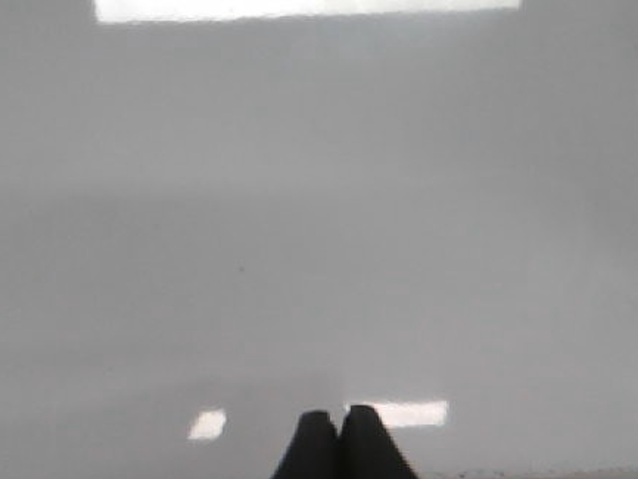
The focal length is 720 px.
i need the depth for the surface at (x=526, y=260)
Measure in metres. It's roughly 0.167 m from the lens.
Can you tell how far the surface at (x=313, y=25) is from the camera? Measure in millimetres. Its depth is about 176 mm.
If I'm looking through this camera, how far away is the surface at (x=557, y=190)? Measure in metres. 0.169 m.
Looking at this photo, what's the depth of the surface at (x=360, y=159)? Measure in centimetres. 17.0 cm.
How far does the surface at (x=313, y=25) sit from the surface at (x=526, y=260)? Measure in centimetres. Estimated: 7.6 cm.
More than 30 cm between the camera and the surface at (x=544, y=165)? no
